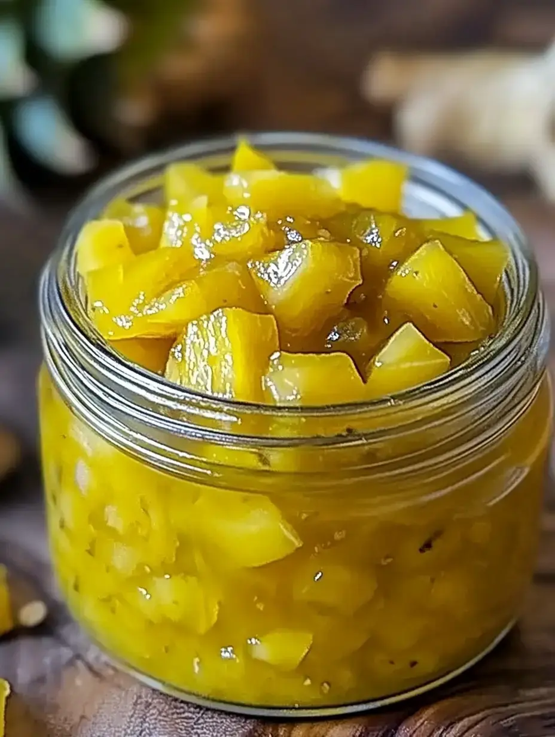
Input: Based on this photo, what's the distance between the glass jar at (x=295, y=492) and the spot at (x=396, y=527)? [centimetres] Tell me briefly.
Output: I'd say 1.8 cm.
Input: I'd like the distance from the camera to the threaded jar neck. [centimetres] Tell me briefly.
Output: The depth is 29.6 cm.
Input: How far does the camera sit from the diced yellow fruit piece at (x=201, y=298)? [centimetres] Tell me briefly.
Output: Looks like 30.3 cm.
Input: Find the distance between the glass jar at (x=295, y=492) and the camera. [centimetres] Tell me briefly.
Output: Maybe 29.7 cm.
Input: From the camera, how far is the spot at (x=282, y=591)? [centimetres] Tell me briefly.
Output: 30.4 cm.
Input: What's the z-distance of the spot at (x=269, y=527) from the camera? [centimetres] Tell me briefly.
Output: It's roughly 29.6 cm from the lens.
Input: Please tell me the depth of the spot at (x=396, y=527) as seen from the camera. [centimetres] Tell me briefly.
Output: Estimated at 30.3 cm.
